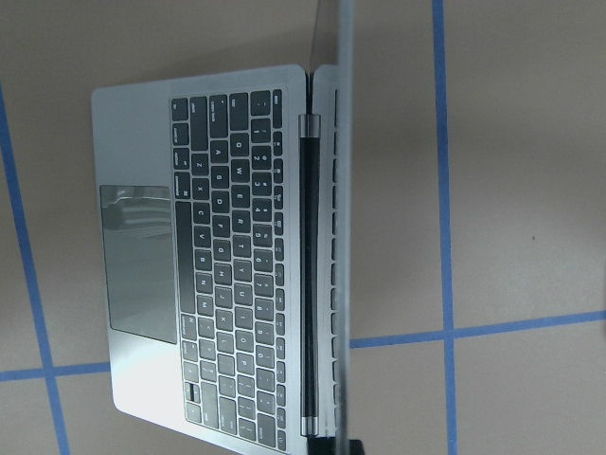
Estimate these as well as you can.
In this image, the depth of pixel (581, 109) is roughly 41 cm.
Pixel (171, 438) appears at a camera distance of 44 cm.
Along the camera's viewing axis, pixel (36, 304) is 42 cm out.
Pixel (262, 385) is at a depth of 35 cm.
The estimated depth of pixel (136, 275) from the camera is 40 cm.
